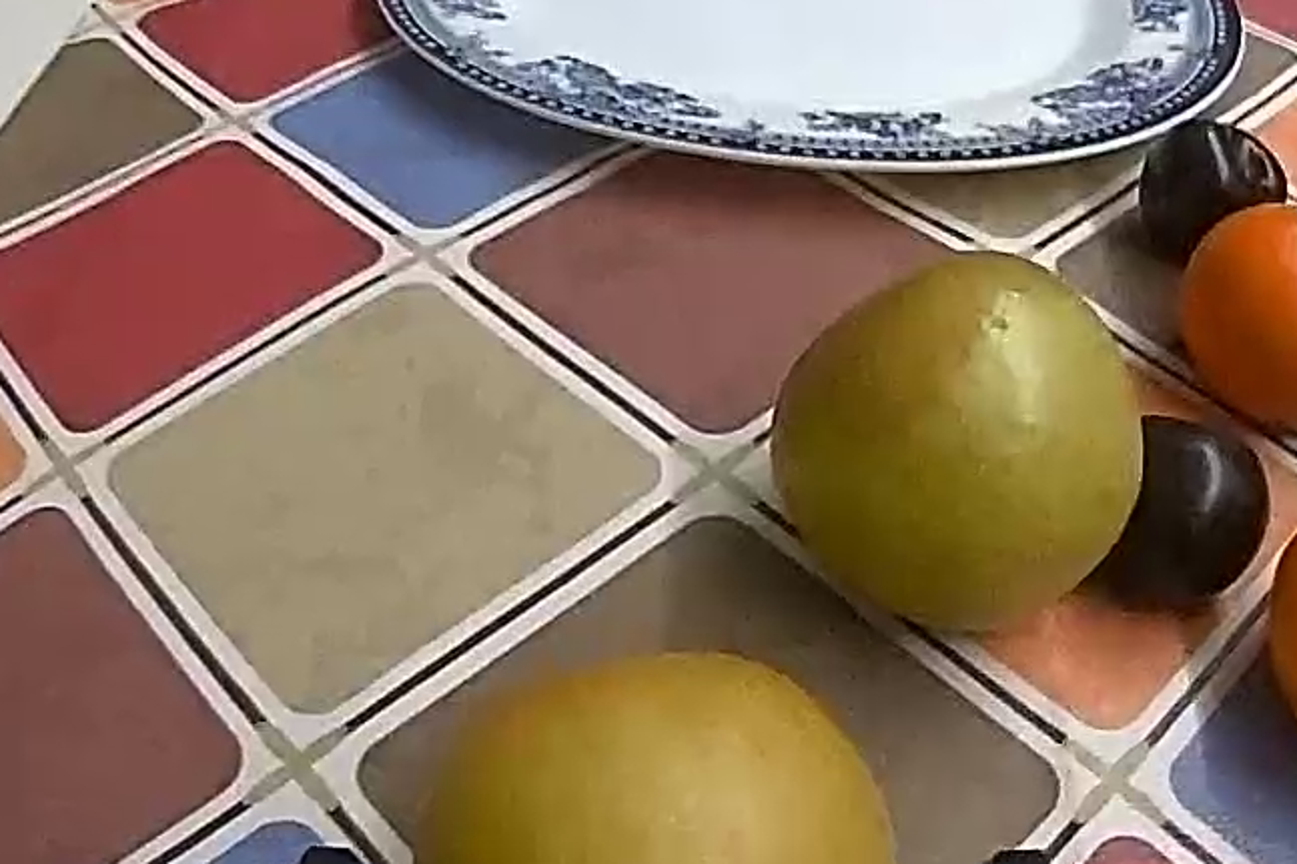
which direction does the blue-rimmed white plate near 488,33 need to be dragged to reach the greener pear, right or left?
right
Would you say the dark plum is closer to the viewer than the blue-rimmed white plate near 488,33, or farther from the viewer?
closer
Does the greener pear exceed the width that fits between gripper fingers opened to 3cm?
Yep.
To reach the blue-rimmed white plate near 488,33, which way would the dark plum need to slide across the image, right or left?
left
which direction in depth does the greener pear travel to get to the blue-rimmed white plate near 488,33: farther from the camera or closer to it?
farther
Which direction on screen, down or up, brings the blue-rimmed white plate near 488,33 to the dark plum?
down
Which way, up or down in the image, would the greener pear have to slide to end up at the blue-rimmed white plate near 488,33?
up
